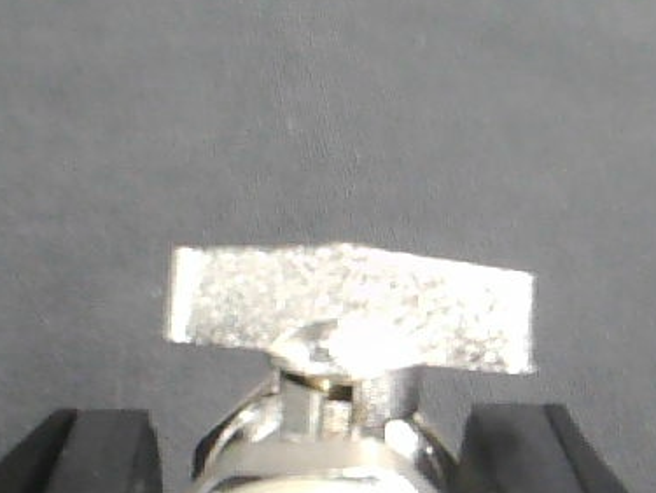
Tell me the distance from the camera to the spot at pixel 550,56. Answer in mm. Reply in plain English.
The range from the camera to the spot at pixel 550,56 is 543mm.
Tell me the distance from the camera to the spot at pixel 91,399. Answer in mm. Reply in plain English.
The range from the camera to the spot at pixel 91,399 is 337mm.
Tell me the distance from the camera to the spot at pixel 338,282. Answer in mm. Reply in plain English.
The range from the camera to the spot at pixel 338,282 is 131mm.
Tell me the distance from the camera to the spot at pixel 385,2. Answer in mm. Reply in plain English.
The range from the camera to the spot at pixel 385,2 is 553mm.
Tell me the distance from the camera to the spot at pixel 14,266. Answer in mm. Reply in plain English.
The range from the camera to the spot at pixel 14,266 is 374mm.
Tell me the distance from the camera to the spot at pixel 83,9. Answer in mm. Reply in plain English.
The range from the camera to the spot at pixel 83,9 is 500mm.
